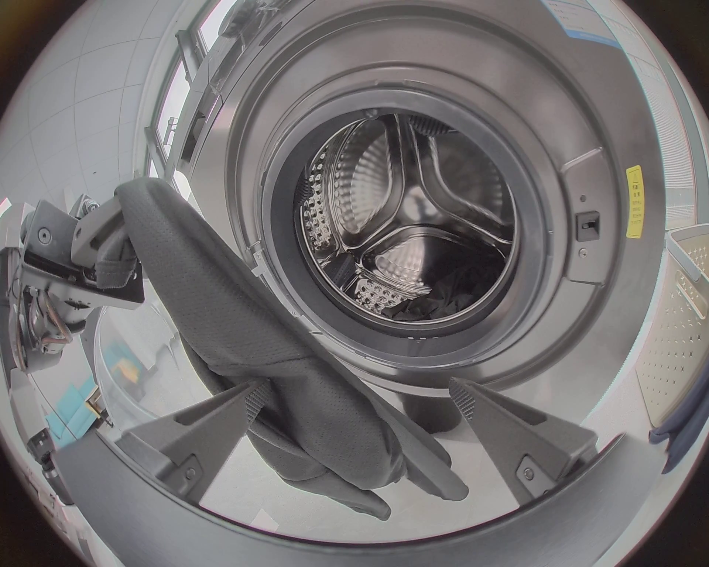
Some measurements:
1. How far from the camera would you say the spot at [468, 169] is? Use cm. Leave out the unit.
31.7
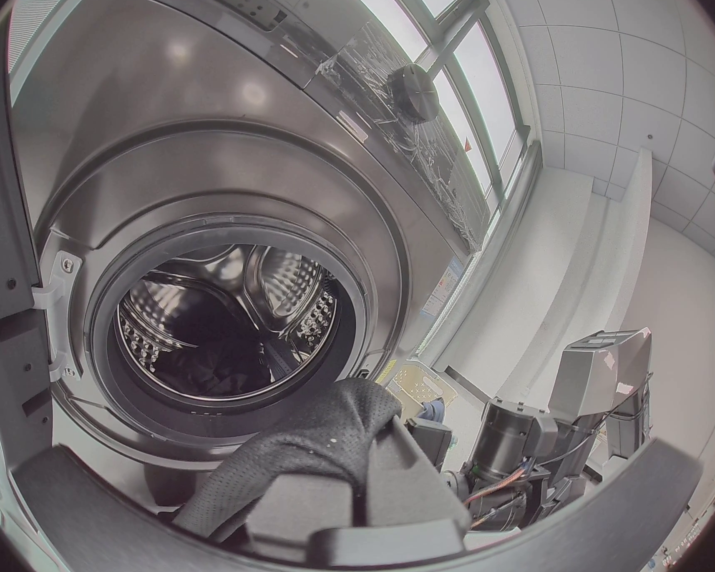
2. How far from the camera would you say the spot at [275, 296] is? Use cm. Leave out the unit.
52.3
